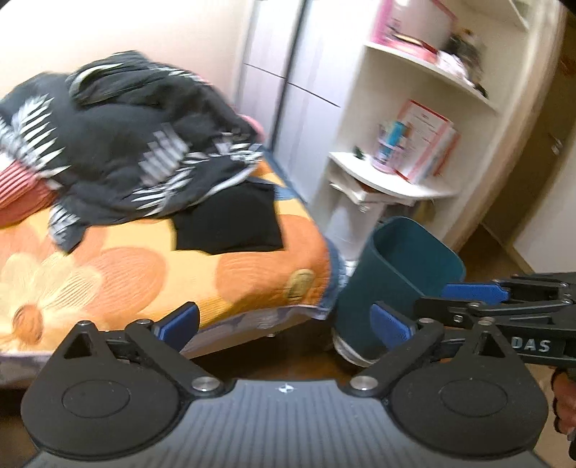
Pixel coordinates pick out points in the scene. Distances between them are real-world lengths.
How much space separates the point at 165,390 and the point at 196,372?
1.2 centimetres

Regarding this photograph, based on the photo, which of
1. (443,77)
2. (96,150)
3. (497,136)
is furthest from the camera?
(497,136)

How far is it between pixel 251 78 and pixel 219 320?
145.1 cm

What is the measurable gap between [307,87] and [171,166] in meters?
0.77

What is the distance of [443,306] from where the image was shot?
15.2 cm

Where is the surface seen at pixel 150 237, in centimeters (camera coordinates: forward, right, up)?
(49.6, -27.6, 1.0)

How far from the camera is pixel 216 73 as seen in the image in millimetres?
1472

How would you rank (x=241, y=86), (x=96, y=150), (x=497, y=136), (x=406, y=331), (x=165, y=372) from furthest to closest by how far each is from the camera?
(x=241, y=86) → (x=497, y=136) → (x=96, y=150) → (x=406, y=331) → (x=165, y=372)

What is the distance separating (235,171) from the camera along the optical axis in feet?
1.92

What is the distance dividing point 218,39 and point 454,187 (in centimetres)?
157.7

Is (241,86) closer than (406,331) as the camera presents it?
No

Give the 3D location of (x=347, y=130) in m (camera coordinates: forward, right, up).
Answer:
(0.866, 0.206, 0.384)

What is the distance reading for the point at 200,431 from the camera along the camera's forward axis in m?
0.04

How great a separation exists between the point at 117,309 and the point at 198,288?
15.0 cm

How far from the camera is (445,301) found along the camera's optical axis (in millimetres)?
151

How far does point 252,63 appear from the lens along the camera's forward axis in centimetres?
135.0

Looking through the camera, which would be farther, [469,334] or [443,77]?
[443,77]

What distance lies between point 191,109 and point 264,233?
1.110 feet

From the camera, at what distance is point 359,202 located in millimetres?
874

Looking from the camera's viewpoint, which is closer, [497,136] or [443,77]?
[443,77]

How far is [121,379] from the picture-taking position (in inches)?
2.10

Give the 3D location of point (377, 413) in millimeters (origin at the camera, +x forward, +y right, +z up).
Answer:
(48, 19, -37)

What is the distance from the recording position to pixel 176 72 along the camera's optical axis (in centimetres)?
51.3
